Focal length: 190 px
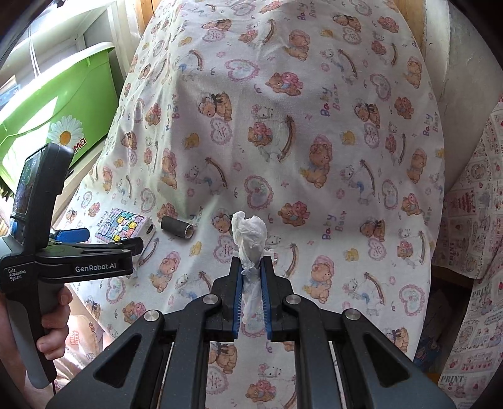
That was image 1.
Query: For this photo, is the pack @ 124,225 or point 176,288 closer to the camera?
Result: point 176,288
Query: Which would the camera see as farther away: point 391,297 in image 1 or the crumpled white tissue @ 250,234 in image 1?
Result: point 391,297 in image 1
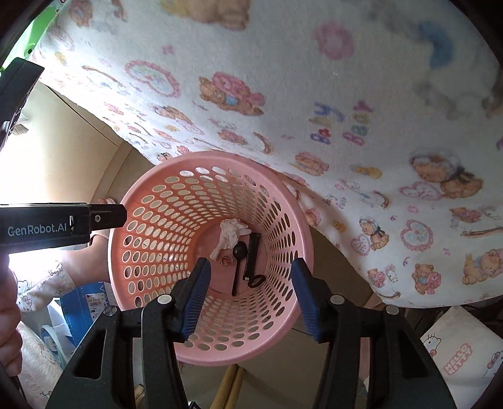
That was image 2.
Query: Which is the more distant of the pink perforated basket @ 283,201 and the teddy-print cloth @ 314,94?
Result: pink perforated basket
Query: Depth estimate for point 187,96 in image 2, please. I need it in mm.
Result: 87
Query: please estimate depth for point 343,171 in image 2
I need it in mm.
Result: 109
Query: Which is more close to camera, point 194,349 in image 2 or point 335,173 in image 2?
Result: point 335,173 in image 2
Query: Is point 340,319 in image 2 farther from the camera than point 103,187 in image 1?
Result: no
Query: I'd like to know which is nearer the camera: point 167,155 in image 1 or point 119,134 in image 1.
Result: point 167,155 in image 1
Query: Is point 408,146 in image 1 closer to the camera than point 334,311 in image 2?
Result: no
